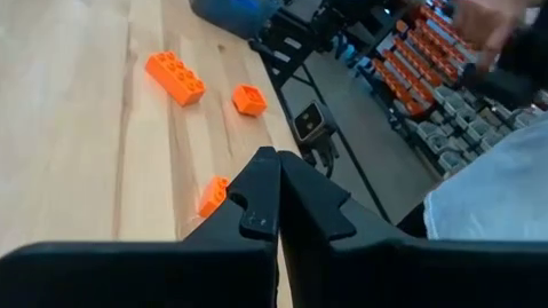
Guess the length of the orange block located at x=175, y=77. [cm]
I make the orange block located at x=175, y=77 about 7.0 centimeters.
